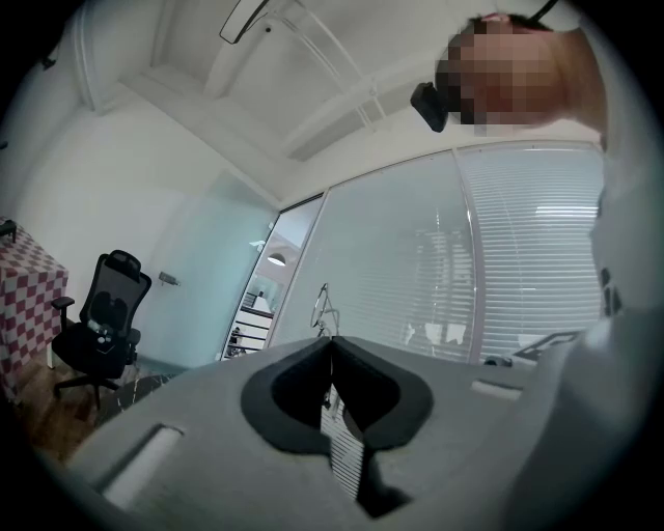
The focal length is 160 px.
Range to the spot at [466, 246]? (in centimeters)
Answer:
56.4 cm
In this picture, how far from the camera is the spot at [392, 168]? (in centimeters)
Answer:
105.9 cm
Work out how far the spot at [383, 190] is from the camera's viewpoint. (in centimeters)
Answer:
102.3 cm
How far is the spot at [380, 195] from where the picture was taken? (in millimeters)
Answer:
1019 mm
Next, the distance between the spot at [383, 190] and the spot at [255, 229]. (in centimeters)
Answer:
164.5 cm
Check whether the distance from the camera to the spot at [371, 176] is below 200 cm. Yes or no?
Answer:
yes
